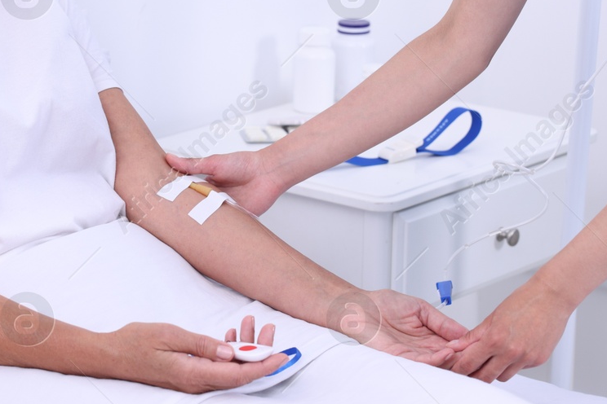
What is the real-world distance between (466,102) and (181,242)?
3.99 ft

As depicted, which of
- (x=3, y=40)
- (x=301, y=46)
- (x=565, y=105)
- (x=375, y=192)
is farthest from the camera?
(x=565, y=105)

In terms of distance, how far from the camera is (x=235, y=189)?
161 centimetres

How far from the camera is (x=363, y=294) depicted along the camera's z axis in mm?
1489

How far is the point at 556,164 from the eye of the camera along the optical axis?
6.68ft

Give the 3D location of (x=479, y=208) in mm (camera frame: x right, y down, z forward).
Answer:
(281, 10, 1904)

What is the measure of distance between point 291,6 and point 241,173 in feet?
2.62

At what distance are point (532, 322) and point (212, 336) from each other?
1.17 ft

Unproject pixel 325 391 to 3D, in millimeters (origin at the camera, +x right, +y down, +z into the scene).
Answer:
(22, 197, 1221)

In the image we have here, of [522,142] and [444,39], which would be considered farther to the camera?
[522,142]

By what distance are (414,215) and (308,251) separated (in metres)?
0.19

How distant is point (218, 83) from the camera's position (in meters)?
2.20

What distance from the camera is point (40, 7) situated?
60.3 inches

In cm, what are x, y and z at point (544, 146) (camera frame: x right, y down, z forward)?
(41, -10, 202)

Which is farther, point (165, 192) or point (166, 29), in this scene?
point (166, 29)

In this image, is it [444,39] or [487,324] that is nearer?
[487,324]

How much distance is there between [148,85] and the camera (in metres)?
2.06

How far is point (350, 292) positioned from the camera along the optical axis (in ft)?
4.89

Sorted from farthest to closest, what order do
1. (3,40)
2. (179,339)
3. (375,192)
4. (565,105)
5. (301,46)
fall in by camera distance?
(565,105), (301,46), (375,192), (3,40), (179,339)

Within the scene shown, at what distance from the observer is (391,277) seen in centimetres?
180

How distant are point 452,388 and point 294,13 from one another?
130 centimetres

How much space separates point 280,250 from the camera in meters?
1.51

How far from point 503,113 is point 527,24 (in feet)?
1.50
